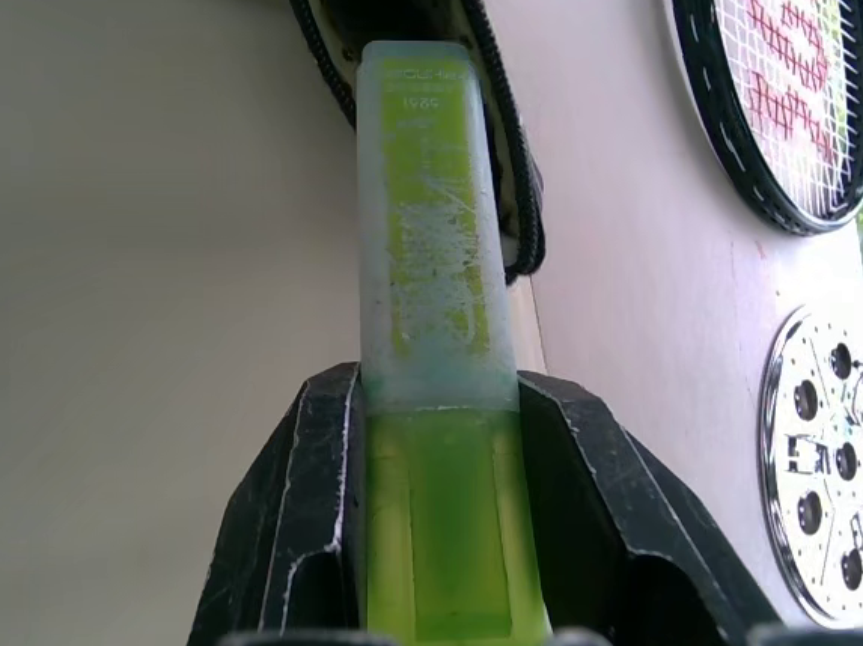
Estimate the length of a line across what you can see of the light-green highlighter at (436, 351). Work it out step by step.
Physical span ≈ 2.3 cm
Edges: (361, 354), (513, 348)
Span in the image = sqrt((513 - 361)^2 + (354 - 348)^2) = 152 px
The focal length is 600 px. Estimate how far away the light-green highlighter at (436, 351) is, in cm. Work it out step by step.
Distance = focal length * physical span / span in the image = 600 * 2.3 / 152 = 9.1 cm
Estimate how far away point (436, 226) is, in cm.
9.5
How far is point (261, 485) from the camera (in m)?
0.07
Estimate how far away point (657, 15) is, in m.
0.32
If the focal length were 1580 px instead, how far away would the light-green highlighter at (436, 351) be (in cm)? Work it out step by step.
Distance = focal length * physical span / span in the image = 1580 * 2.3 / 152 = 23.9 cm
